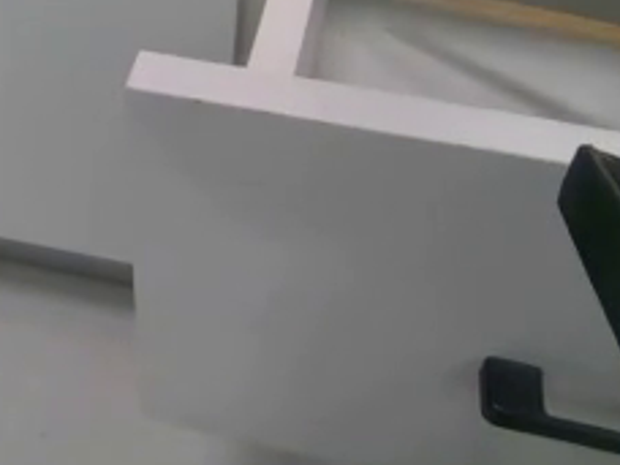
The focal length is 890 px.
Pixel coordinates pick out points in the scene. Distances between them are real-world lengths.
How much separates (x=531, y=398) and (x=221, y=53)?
0.321 meters

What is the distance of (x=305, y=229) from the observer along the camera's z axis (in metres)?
0.308

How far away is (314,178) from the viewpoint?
28.9cm

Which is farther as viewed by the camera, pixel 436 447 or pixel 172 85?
pixel 436 447

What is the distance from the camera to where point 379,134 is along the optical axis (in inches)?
10.77

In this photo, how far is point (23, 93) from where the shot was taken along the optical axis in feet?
2.065

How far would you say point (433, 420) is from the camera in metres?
0.388

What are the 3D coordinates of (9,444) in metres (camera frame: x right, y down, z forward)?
(-0.262, 0.184, 0.761)

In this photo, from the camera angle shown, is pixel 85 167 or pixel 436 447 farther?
pixel 85 167

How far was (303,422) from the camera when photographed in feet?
1.336

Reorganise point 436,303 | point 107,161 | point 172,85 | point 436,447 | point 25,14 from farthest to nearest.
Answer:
1. point 107,161
2. point 25,14
3. point 436,447
4. point 436,303
5. point 172,85

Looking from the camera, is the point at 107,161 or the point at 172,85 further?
the point at 107,161

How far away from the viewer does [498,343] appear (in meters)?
0.341

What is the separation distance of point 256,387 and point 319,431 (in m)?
0.041

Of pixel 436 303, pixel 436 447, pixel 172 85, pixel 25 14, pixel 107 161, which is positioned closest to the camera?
pixel 172 85

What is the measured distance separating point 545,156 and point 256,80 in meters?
0.087

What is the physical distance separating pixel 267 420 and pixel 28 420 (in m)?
0.440

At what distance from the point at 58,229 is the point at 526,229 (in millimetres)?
536

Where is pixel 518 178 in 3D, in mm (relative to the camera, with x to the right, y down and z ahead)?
(59, -16, 279)

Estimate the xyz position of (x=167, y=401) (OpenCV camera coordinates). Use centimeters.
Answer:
(-6.7, 7.7, 41.1)

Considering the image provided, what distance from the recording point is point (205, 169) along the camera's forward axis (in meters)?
0.292

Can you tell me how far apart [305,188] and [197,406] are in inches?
6.24

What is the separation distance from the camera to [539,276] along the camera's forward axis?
0.310m
